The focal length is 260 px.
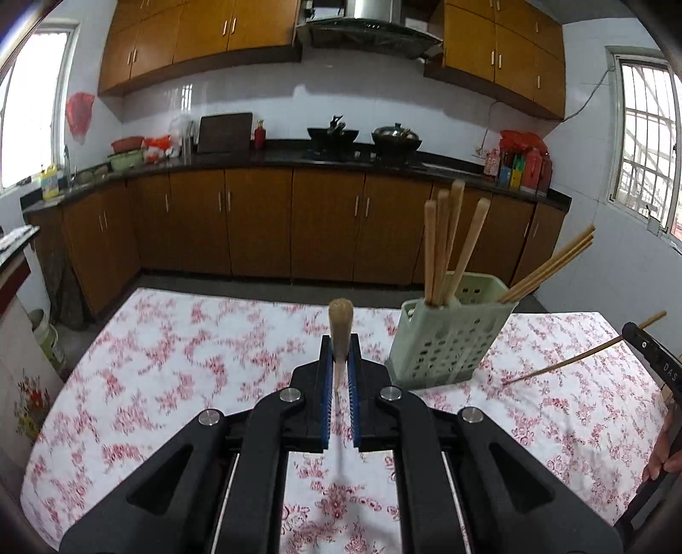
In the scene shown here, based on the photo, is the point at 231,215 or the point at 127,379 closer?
the point at 127,379

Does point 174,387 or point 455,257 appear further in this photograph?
point 455,257

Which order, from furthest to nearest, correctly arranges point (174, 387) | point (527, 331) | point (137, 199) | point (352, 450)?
point (137, 199) > point (527, 331) > point (174, 387) > point (352, 450)

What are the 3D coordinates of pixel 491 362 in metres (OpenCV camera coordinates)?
(0.246, 0.139, 0.361)

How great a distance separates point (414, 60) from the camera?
1380 millimetres

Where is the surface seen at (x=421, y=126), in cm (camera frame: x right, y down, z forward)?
(60.0, -111.2, 164.4)

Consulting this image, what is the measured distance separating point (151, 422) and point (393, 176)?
1.399 m

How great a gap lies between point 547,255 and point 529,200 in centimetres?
53.4

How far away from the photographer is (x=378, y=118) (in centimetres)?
162.0

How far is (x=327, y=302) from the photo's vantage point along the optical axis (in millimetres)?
1530

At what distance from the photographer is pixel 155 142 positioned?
146.5cm

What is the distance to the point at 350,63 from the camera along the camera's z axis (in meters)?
1.403

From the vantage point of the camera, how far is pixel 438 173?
4.562 ft

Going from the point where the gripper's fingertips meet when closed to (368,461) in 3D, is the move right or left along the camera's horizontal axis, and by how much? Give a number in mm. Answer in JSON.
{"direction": "right", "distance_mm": 31}

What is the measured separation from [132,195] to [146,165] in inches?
9.76

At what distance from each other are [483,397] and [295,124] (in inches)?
74.56

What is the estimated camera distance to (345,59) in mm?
1388

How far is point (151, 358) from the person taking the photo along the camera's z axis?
296 millimetres

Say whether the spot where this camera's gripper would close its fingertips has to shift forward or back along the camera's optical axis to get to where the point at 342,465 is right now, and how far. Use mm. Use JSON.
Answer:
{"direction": "forward", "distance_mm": 91}

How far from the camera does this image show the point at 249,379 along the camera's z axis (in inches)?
12.08

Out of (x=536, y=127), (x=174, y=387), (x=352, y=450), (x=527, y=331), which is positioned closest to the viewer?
(x=352, y=450)

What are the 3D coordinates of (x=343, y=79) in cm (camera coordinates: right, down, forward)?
(2.4, -138.9, 146.7)

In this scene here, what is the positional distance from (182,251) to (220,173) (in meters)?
0.589

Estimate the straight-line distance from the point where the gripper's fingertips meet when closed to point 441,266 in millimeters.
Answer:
107

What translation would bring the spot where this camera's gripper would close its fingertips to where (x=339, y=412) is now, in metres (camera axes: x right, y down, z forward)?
(-0.001, 0.125, 0.151)

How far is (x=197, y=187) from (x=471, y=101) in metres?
2.032

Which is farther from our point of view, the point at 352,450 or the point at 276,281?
the point at 276,281
